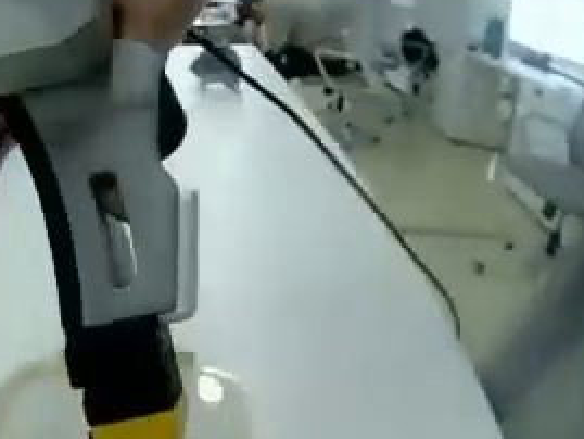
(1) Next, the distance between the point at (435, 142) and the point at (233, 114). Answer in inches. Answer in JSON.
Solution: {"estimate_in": 118.7}
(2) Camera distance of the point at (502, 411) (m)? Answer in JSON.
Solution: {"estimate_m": 0.302}
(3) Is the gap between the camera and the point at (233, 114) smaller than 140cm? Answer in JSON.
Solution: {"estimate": true}
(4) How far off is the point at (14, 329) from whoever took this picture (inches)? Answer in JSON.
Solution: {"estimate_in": 11.1}
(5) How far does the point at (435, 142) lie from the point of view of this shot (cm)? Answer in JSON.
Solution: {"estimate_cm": 351.6}
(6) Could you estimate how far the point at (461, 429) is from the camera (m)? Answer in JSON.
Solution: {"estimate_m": 0.258}
